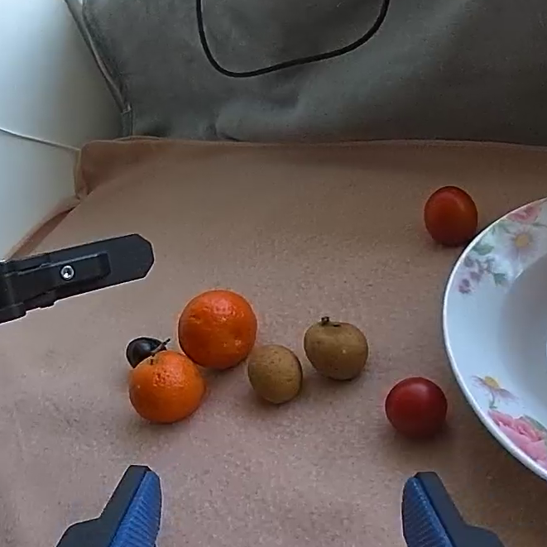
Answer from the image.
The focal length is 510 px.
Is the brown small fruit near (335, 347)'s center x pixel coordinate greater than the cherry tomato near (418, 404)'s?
no

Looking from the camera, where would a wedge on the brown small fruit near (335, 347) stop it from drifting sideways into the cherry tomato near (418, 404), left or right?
right

